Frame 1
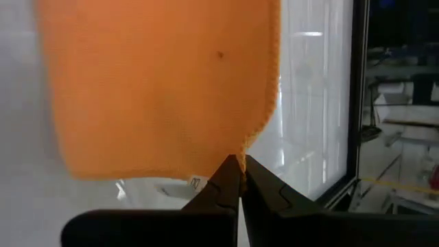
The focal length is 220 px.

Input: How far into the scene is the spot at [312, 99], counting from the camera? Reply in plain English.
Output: The spot at [312, 99] is at a depth of 321 mm.
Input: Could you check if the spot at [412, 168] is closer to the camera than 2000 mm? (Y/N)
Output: N
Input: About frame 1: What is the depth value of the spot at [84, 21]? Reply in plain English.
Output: The spot at [84, 21] lies at roughly 134 mm from the camera.
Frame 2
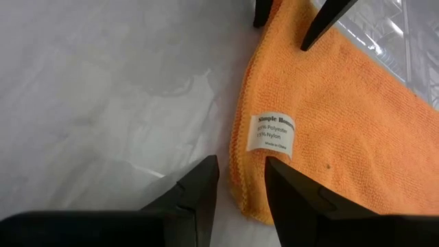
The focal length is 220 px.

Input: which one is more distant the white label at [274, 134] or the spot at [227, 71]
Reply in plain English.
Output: Of the white label at [274, 134] and the spot at [227, 71], the one sitting further away is the spot at [227, 71].
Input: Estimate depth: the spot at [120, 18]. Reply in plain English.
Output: The spot at [120, 18] appears at a camera distance of 114 mm.
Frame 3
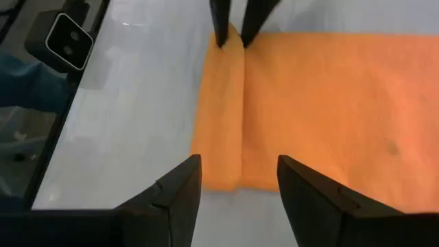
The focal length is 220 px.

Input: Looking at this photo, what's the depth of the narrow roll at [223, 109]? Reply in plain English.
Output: The distance between the camera and the narrow roll at [223, 109] comes out to 190 mm.
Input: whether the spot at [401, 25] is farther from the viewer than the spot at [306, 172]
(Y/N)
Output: Y
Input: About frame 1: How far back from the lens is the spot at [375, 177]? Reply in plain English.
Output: In camera coordinates, the spot at [375, 177] has a depth of 3118 mm.
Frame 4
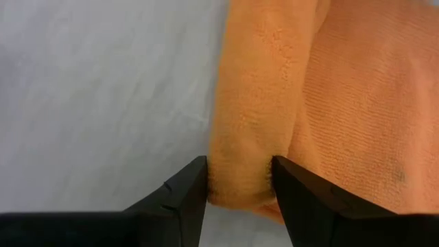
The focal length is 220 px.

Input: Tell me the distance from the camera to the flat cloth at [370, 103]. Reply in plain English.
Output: The z-distance from the camera to the flat cloth at [370, 103] is 128 mm.
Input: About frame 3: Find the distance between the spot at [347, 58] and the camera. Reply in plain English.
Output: The depth of the spot at [347, 58] is 206 mm.
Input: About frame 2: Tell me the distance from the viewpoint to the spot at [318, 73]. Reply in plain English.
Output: Measured from the camera, the spot at [318, 73] is 166 mm away.
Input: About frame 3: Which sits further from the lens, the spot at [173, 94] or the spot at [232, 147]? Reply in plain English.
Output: Of the spot at [232, 147] and the spot at [173, 94], the one farther from the camera is the spot at [173, 94].
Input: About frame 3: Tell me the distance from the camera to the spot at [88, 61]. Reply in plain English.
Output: Relative to the camera, the spot at [88, 61] sits at a depth of 250 mm.
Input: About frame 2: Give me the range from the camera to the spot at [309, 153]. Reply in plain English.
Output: The spot at [309, 153] lies at roughly 143 mm from the camera.
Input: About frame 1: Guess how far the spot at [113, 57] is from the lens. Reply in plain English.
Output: In camera coordinates, the spot at [113, 57] has a depth of 144 mm.
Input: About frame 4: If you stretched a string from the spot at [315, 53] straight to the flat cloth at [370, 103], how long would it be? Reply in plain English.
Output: From the spot at [315, 53] to the flat cloth at [370, 103] it is 43 mm.
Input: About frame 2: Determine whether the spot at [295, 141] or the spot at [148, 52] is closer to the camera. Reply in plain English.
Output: Between the spot at [148, 52] and the spot at [295, 141], the nearer to the camera turns out to be the spot at [148, 52].
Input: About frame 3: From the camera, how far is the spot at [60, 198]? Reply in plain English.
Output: The distance between the camera and the spot at [60, 198] comes out to 201 mm.
